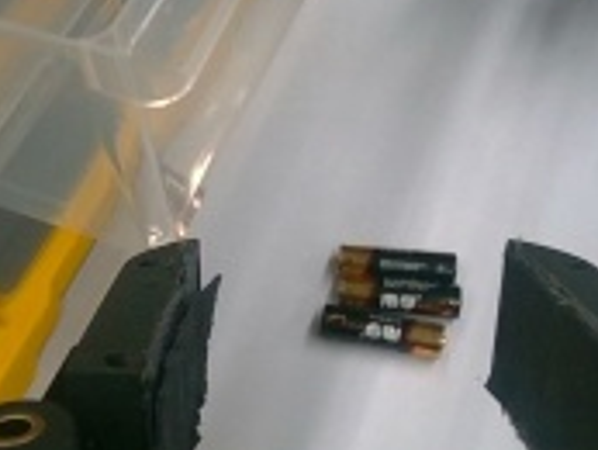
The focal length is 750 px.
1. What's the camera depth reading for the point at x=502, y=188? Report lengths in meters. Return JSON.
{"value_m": 0.346}
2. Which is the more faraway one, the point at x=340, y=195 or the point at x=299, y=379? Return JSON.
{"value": "point at x=340, y=195"}
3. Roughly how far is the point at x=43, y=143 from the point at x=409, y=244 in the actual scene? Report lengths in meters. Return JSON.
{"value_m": 0.177}
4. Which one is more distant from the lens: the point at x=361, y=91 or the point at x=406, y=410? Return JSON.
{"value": "point at x=361, y=91"}
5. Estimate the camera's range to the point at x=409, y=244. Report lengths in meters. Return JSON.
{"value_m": 0.333}
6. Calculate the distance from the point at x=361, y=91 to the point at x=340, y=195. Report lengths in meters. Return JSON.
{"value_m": 0.064}
